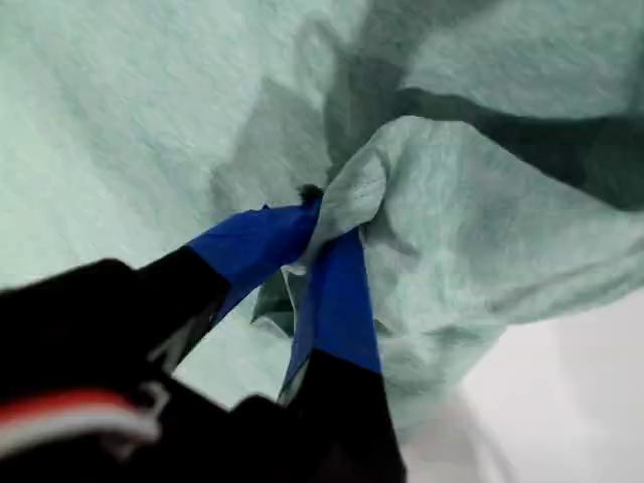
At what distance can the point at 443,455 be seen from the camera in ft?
0.72

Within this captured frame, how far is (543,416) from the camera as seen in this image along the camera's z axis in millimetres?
195

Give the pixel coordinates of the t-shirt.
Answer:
(483, 222)

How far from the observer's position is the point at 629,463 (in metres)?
0.19

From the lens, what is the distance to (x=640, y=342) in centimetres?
17.0

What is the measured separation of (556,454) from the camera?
0.656 ft

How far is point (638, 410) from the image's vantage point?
0.18m
